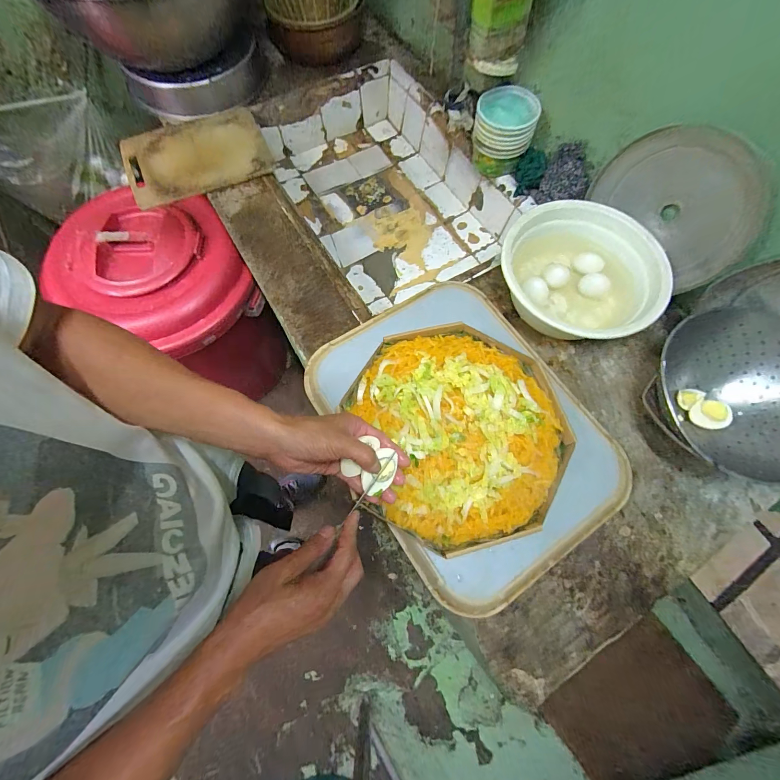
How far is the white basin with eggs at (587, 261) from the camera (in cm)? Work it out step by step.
Endpoints: (500, 267), (672, 267)
Real span ≈ 28.6 cm
Span in the image = 672 − 500 = 172 px
Focal length ≈ 350 px
Distance from the camera = focal length × real span ÷ span in the image = 350 × 28.6 ÷ 172 = 58.2 cm
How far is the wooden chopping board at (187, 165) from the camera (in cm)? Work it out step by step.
Endpoints: (126, 176), (264, 137)
Real span ≈ 29.7 cm
Span in the image = √((264 − 126)² + (176 − 137)²) = 143 px
Distance from the camera = focal length × real span ÷ span in the image = 350 × 29.7 ÷ 143 = 72.7 cm
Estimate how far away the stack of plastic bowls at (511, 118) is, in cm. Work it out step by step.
Endpoints: (507, 85), (506, 160)
Real span ≈ 14.5 cm
Span in the image = √((507 − 506)² + (160 − 85)²) = 75 px
Distance from the camera = focal length × real span ÷ span in the image = 350 × 14.5 ÷ 75 = 67.7 cm
